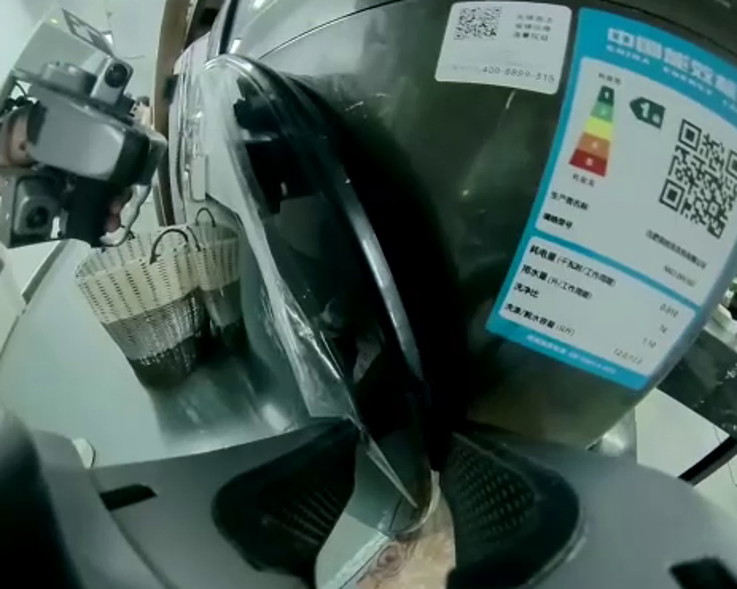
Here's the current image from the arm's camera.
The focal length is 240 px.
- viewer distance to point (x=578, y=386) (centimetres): 6
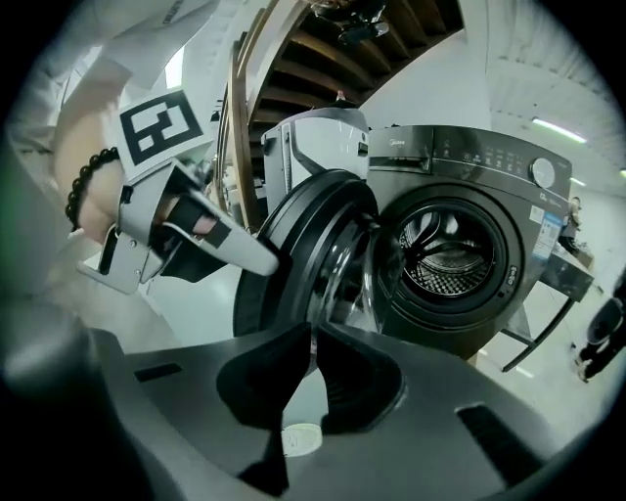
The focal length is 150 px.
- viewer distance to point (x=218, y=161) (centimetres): 219
